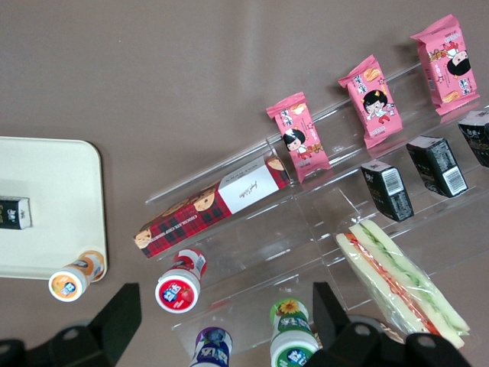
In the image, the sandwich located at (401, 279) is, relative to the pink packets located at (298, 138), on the right.
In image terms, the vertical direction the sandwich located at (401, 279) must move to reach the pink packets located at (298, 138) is up.
